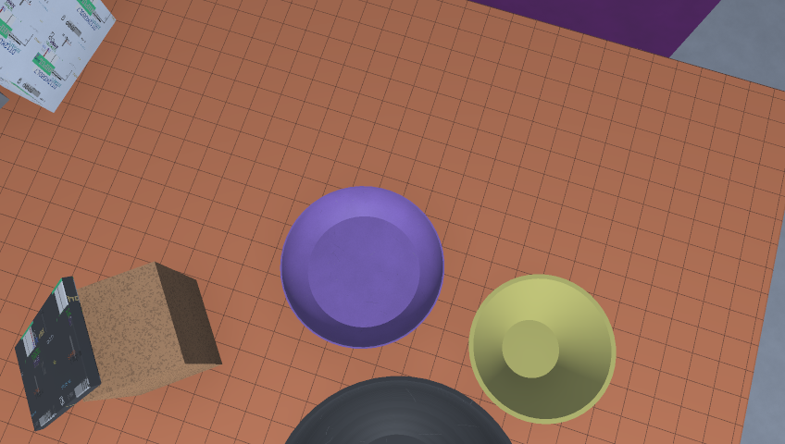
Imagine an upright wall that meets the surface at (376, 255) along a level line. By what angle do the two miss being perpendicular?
around 0°
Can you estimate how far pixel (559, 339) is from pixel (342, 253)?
around 171mm
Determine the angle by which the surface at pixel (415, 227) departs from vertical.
around 40°
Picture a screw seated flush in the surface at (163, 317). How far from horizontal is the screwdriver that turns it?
around 90°
